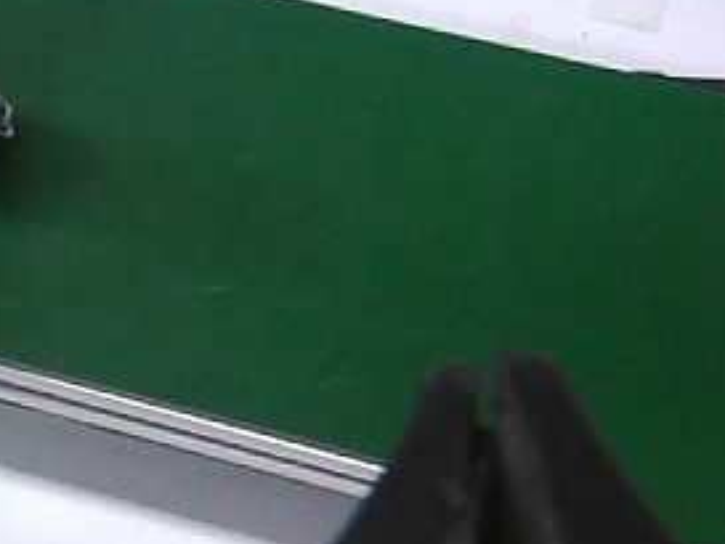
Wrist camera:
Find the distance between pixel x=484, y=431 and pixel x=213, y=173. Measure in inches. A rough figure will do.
12 in
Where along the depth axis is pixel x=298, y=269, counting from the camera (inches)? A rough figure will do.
15 in
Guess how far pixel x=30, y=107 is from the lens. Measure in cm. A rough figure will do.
41 cm
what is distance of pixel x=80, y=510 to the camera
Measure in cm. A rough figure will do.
42 cm
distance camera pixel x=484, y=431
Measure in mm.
101 mm
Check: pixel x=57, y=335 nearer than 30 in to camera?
yes
